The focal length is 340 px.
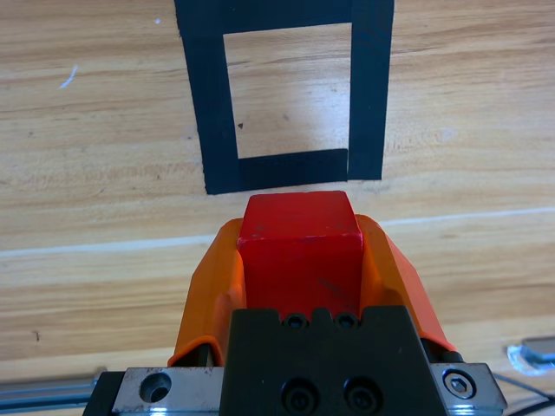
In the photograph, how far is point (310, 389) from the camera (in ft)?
0.210

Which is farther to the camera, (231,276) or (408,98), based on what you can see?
(408,98)

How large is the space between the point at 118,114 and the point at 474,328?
0.281 metres

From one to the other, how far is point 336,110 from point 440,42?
0.060 metres

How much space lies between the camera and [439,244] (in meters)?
0.220

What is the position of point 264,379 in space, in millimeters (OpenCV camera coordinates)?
(-2, 32, 65)

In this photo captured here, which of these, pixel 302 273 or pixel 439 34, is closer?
pixel 302 273

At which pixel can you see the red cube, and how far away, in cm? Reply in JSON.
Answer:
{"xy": [299, 251], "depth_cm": 11.0}

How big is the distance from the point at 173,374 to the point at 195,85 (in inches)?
5.55

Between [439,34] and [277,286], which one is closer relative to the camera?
[277,286]

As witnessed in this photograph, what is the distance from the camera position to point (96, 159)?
18.7cm

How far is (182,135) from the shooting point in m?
0.184

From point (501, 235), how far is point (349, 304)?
15.7cm

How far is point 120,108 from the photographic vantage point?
176 mm

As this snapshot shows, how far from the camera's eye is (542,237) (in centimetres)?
22.1

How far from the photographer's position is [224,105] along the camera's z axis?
0.177m

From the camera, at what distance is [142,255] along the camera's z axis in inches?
8.46

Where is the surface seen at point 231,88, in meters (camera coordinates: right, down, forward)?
(-0.023, -0.062, 0.174)
